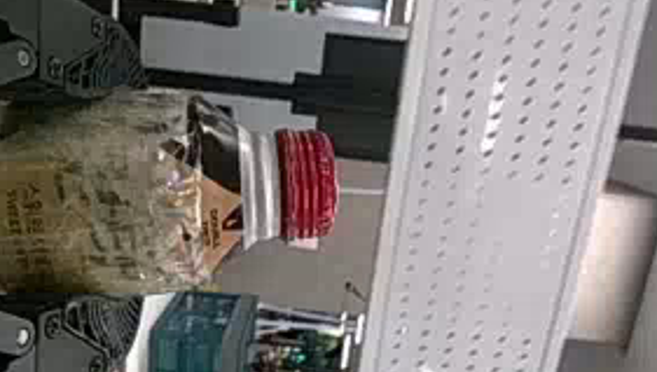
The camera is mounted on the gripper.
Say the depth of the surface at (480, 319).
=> ~47.7 centimeters
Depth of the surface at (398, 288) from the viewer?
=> ~46.7 centimeters
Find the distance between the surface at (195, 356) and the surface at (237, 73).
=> ~119.1 centimeters
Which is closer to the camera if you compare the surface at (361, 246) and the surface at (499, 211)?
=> the surface at (499, 211)
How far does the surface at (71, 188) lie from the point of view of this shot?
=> ~13.8 centimeters
